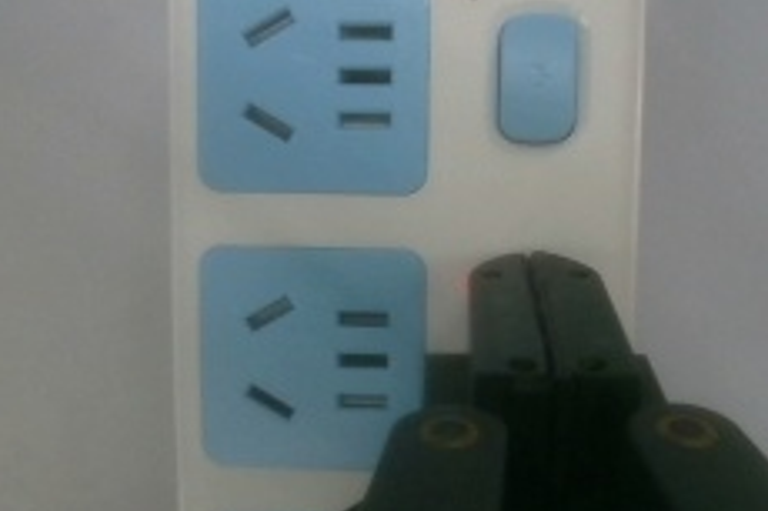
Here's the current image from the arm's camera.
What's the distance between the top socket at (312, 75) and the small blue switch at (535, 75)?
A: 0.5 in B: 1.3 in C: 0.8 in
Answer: B
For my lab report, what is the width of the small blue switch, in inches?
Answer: 0.5 in
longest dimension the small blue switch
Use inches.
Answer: 0.7 in
